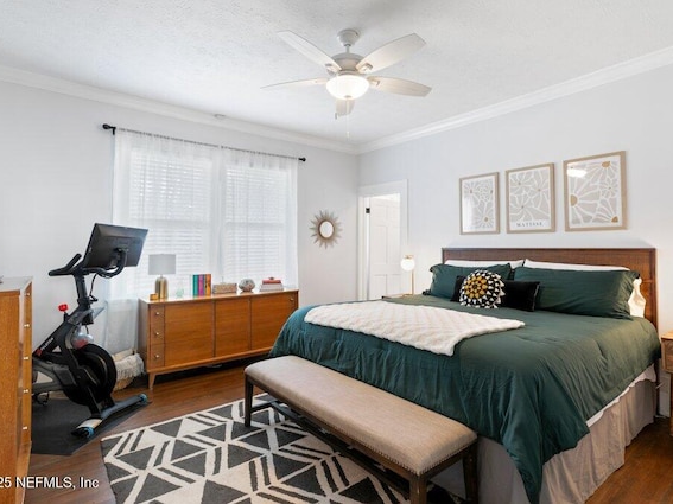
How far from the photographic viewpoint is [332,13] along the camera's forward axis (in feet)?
7.50

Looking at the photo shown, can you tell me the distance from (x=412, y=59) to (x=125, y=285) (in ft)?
10.9

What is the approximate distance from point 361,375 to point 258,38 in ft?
7.84

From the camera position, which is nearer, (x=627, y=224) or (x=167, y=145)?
(x=627, y=224)

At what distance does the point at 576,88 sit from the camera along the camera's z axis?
3.21 metres

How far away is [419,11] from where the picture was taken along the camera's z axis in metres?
2.25

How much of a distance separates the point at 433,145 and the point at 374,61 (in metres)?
2.46

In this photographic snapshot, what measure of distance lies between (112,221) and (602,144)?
454cm

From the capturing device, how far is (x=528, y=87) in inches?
132

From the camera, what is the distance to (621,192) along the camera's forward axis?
2994 millimetres

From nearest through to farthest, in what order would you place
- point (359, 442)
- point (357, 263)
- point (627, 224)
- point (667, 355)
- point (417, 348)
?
point (359, 442)
point (417, 348)
point (667, 355)
point (627, 224)
point (357, 263)

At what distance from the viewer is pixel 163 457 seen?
227 centimetres

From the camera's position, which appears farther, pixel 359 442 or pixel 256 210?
pixel 256 210

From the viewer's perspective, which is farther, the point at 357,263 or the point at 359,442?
the point at 357,263

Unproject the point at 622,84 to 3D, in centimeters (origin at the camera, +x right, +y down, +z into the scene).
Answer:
(237, -139, 297)

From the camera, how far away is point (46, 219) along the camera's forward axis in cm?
329

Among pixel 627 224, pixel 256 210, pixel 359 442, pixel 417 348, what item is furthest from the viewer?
pixel 256 210

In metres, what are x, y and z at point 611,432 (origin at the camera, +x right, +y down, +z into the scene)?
(1.57, 1.03, 2.04)

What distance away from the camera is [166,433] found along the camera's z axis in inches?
101

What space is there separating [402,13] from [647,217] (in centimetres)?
248

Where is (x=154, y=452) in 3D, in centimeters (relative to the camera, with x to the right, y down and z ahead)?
(-114, 127, 233)

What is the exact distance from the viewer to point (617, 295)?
2.61 m

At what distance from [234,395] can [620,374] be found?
287cm
